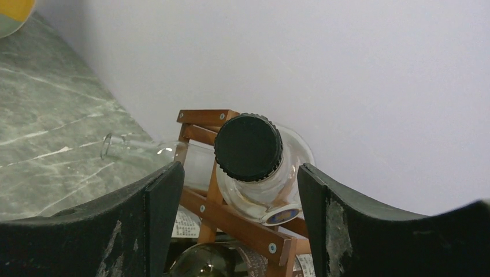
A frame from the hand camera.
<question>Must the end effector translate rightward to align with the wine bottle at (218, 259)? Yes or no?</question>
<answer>no</answer>
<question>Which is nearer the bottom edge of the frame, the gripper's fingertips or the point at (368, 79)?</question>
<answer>the gripper's fingertips</answer>
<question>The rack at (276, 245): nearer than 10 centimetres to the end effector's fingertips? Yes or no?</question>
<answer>yes</answer>
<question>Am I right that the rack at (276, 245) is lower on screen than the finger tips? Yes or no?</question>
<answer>yes</answer>
